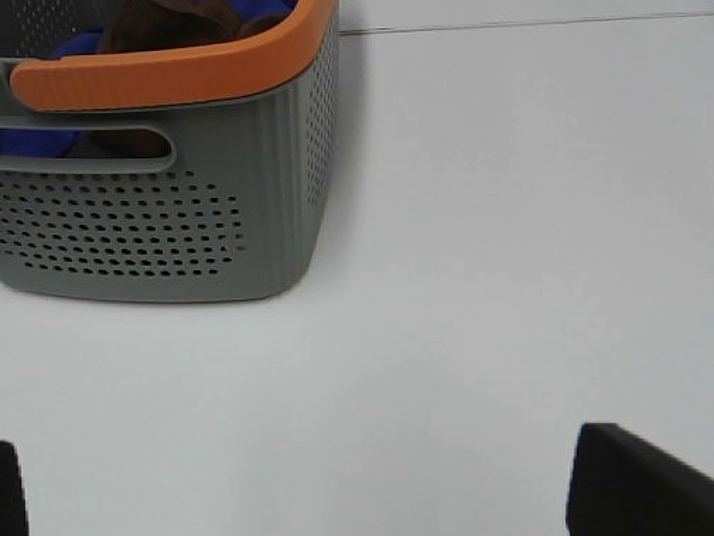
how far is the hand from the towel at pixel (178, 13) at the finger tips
441 millimeters

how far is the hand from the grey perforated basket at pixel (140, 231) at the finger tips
323 millimeters

